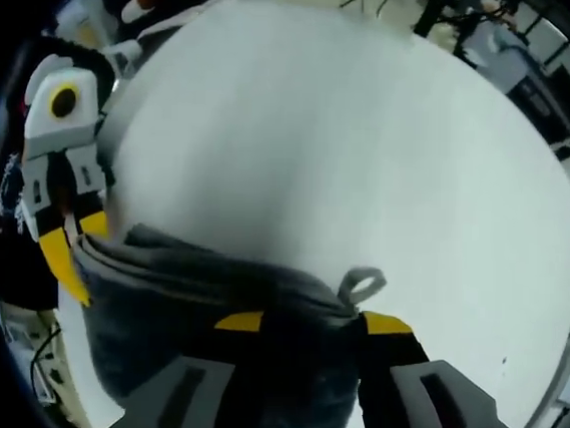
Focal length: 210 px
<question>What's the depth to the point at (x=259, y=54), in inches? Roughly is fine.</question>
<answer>Approx. 7in</answer>
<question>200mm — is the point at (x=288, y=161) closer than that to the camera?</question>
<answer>Yes</answer>
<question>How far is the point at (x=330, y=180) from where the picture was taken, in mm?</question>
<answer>Approx. 156mm</answer>
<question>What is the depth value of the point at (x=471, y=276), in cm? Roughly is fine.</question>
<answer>Approx. 14cm</answer>
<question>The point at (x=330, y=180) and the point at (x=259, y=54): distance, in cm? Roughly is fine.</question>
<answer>Approx. 17cm</answer>
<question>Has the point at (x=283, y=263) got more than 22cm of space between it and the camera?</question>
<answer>No</answer>
